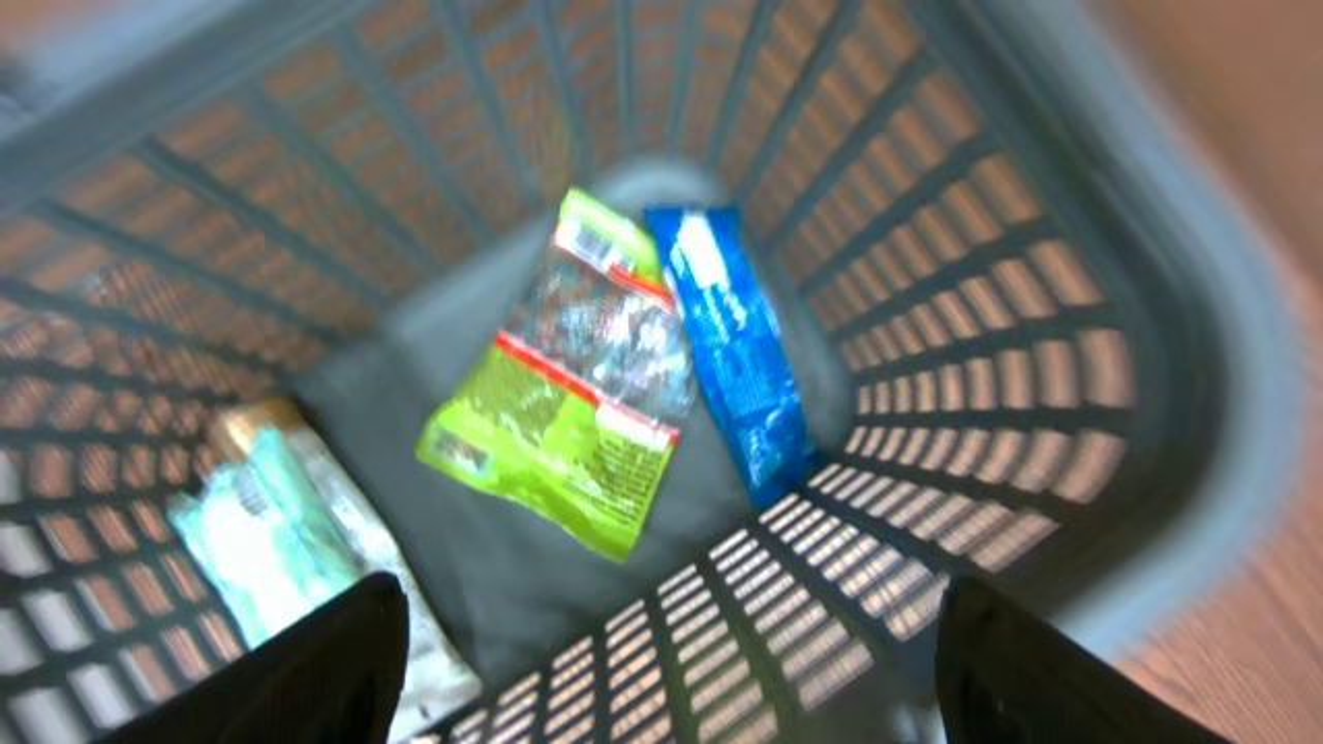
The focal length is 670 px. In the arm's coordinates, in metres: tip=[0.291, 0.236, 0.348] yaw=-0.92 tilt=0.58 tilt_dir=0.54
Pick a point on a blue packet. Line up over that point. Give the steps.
Blue packet: at (741, 368)
Going straight down, the gripper lands at: (625, 490)
Error right in the picture ≈ 0.071 m
Error up in the picture ≈ 0.075 m
Picture right, in the arm's axes = (cos(yaw), sin(yaw)) = (cos(-0.92), sin(-0.92)) = (0.606, -0.796)
Picture up, in the arm's axes = (-sin(yaw), cos(yaw)) = (0.796, 0.606)
Move = error right × picture right + error up × picture up = 0.071 × (0.606, -0.796) + 0.075 × (0.796, 0.606) = (0.103, -0.011) m
Goal = tip + move = (0.291, 0.236) + (0.103, -0.011) = (0.394, 0.225) m
Distance to move = √(0.103² + (-0.011)²) = 0.104 m
Lined up to begin with (within 0.02 m)? 0.104 ≥ 0.02, so no
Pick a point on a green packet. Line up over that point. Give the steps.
Green packet: at (552, 435)
Going straight down, the gripper lands at: (625, 490)
Error right in the picture ≈ -0.043 m
Error up in the picture ≈ 0.033 m
Picture right, in the arm's axes = (cos(yaw), sin(yaw)) = (cos(-0.92), sin(-0.92)) = (0.606, -0.796)
Picture up, in the arm's axes = (-sin(yaw), cos(yaw)) = (0.796, 0.606)
Move = error right × picture right + error up × picture up = -0.043 × (0.606, -0.796) + 0.033 × (0.796, 0.606) = (0.000, 0.054) m
Goal = tip + move = (0.291, 0.236) + (0.000, 0.054) = (0.291, 0.290) m
Distance to move = √(0.000² + 0.054²) = 0.054 m
Lined up to begin with (within 0.02 m)? 0.054 ≥ 0.02, so no
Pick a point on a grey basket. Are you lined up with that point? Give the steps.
Grey basket: at (304, 172)
Going straight down, the gripper lands at: (625, 490)
Error right in the picture ≈ -0.136 m
Error up in the picture ≈ 0.136 m
Picture right, in the arm's axes = (cos(yaw), sin(yaw)) = (cos(-0.92), sin(-0.92)) = (0.606, -0.796)
Picture up, in the arm's axes = (-sin(yaw), cos(yaw)) = (0.796, 0.606)
Move = error right × picture right + error up × picture up = -0.136 × (0.606, -0.796) + 0.136 × (0.796, 0.606) = (0.026, 0.191) m
Goal = tip + move = (0.291, 0.236) + (0.026, 0.191) = (0.317, 0.427) m
Distance to move = √(0.026² + 0.191²) = 0.193 m
Lined up (within 0.02 m)? 0.193 ≥ 0.02, so no
